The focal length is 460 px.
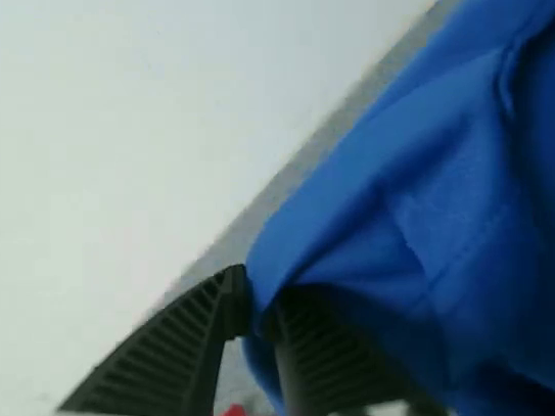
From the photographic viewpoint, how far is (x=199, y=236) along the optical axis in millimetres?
474

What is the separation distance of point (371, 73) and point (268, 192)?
14.3 centimetres

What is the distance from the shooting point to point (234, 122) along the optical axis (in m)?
0.439

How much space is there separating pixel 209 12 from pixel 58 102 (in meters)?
0.149

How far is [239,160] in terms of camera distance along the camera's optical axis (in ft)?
1.479

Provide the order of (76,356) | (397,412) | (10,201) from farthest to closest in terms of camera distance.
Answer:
(76,356)
(10,201)
(397,412)

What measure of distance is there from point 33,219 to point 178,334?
1.337ft

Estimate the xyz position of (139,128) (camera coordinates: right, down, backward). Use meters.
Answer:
(-0.128, -0.074, -0.425)

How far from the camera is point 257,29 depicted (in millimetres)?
409

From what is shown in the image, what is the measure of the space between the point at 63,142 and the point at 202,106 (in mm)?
128

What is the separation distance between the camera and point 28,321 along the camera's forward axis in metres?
0.496

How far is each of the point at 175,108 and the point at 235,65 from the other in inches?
2.68

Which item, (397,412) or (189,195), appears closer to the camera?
(397,412)

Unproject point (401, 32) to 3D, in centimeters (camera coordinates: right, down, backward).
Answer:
(11.1, -15.7, -41.0)

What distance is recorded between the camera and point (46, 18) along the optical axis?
1.162 ft

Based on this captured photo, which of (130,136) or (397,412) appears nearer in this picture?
(397,412)

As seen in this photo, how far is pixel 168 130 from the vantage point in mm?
432

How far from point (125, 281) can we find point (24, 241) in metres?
0.105

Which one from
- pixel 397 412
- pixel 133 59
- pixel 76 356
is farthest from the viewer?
pixel 76 356

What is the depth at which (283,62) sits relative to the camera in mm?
428

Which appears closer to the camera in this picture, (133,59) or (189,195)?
(133,59)

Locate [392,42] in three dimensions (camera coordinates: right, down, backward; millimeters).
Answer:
(104, -149, -411)

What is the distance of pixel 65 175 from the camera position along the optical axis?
432mm
